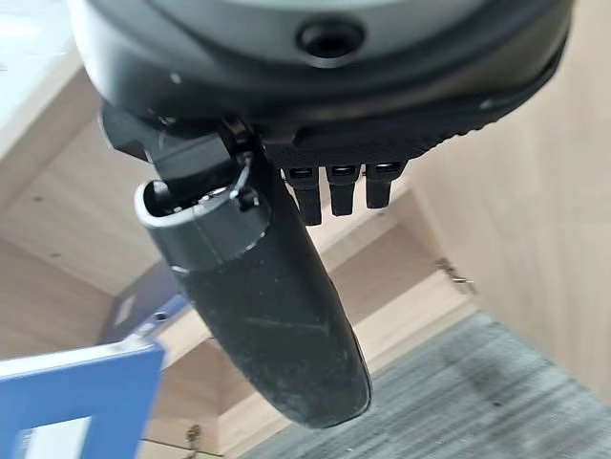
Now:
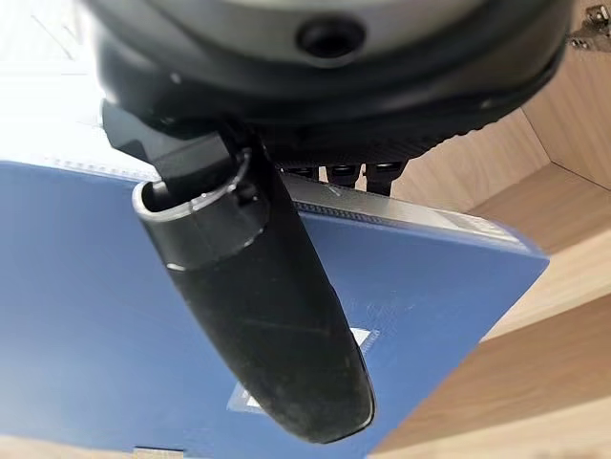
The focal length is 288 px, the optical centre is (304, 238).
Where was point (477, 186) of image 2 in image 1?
hidden
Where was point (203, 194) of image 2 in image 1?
moved
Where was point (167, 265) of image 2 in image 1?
on the gripper
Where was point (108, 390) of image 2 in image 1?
out of view
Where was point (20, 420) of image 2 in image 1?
out of view
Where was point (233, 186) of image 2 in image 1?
moved
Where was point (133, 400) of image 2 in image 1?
out of view
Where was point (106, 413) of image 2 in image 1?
out of view
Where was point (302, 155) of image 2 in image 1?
on the gripper
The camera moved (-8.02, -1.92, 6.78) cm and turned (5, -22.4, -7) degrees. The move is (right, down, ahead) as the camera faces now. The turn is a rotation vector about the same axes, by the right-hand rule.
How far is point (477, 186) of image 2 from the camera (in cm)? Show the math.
Same point in image 1: hidden, so can't triangulate
Depth by eye ~ 54.6 cm
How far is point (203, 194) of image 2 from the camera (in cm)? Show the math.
Same point in image 1: it moved, so can't triangulate
Depth by eye ~ 6.5 cm
